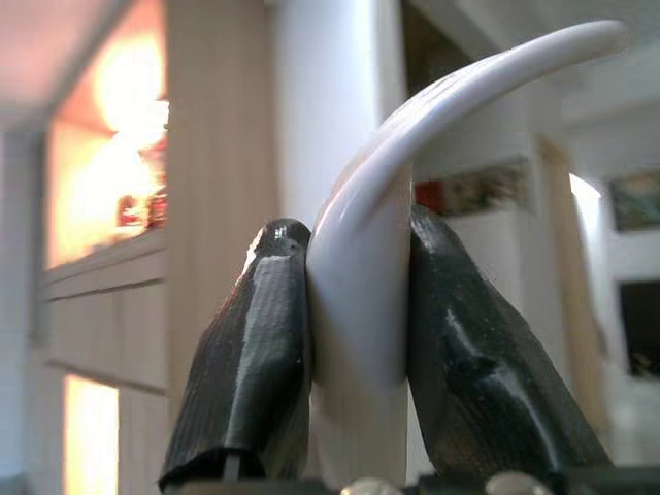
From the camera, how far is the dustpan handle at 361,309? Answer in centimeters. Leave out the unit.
7.3
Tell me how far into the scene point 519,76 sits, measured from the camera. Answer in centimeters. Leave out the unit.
6.6
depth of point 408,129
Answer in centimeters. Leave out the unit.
6.8
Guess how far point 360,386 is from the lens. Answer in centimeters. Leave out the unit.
7.9
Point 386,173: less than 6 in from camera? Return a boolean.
true
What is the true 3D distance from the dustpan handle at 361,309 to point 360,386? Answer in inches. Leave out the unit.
0.6
